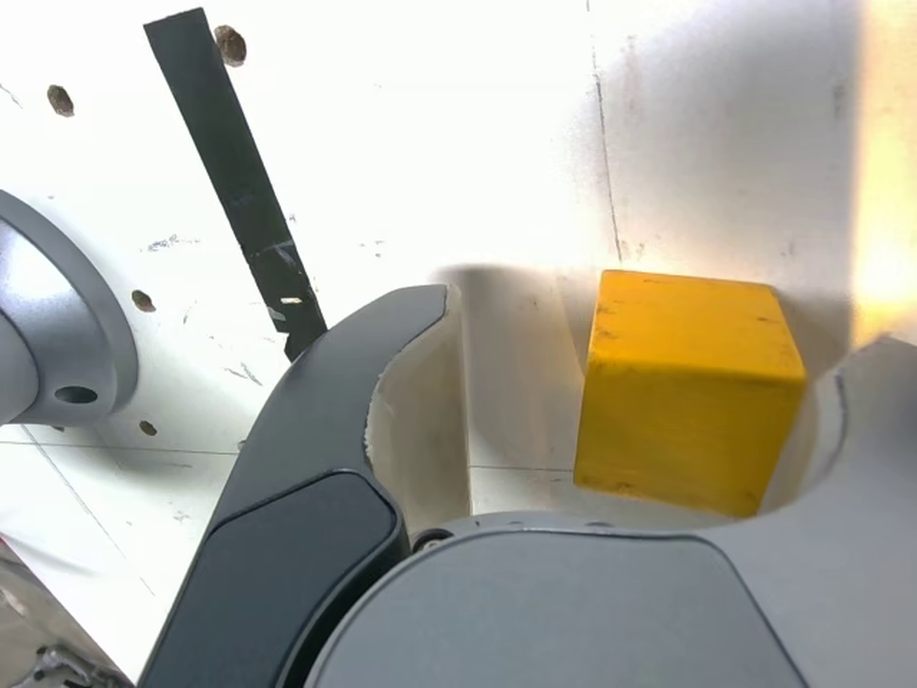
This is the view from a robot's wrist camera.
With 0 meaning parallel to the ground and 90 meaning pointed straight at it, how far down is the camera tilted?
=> 53°
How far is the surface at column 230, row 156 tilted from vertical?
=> 90°
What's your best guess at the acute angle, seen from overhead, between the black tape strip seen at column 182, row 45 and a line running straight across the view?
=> 76°
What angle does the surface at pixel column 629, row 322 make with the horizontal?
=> 88°
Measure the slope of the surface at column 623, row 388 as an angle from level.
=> 2°
